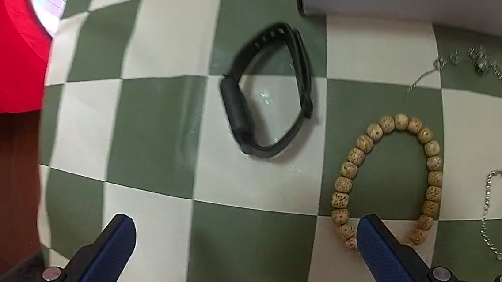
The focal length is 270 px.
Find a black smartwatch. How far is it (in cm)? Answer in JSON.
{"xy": [278, 34], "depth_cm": 15.3}
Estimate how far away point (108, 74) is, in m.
0.198
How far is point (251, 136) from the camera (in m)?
0.132
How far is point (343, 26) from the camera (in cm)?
15.6
